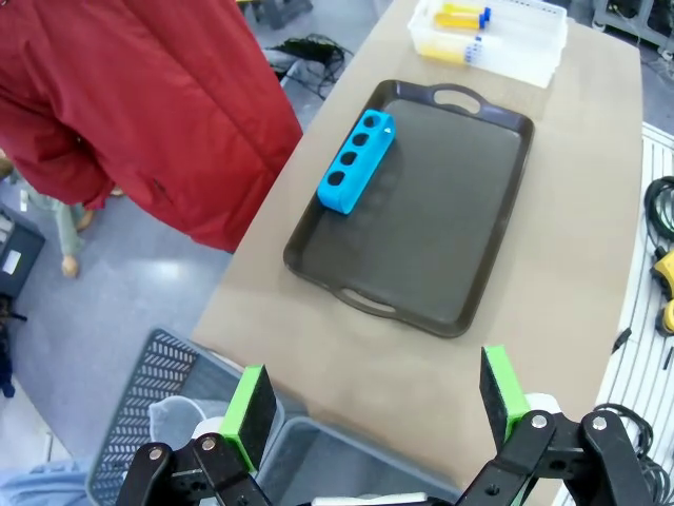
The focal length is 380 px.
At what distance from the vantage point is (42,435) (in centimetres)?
161.1

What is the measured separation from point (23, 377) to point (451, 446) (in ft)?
8.666

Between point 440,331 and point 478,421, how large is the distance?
0.438 feet

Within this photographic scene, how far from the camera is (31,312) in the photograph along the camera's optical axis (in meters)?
1.944

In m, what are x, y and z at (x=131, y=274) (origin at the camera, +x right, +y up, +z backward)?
(-1.105, -0.081, -1.821)

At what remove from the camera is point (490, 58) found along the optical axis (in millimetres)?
600

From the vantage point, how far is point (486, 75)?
63.5 centimetres

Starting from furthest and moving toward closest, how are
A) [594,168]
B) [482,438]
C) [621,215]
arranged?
[594,168] → [621,215] → [482,438]

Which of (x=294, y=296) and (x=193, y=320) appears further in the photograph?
(x=193, y=320)

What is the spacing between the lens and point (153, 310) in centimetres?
171.3

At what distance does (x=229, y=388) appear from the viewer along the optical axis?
532mm

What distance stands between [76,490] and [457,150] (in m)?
1.611

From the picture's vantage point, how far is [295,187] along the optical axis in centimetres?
63.4

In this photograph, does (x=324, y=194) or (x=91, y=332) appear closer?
(x=324, y=194)

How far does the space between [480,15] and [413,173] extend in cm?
42.1

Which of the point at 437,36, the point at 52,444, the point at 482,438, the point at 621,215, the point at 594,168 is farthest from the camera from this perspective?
the point at 52,444

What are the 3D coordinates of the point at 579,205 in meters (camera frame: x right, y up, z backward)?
(0.376, 0.085, -0.516)

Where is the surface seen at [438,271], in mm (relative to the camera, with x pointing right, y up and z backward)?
(140, -17, -530)

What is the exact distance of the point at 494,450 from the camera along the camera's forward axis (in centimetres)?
43.4

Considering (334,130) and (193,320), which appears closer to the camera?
(334,130)

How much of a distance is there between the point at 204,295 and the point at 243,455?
1684mm

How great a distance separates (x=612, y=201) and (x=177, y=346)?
706mm

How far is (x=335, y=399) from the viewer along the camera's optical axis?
0.505 m
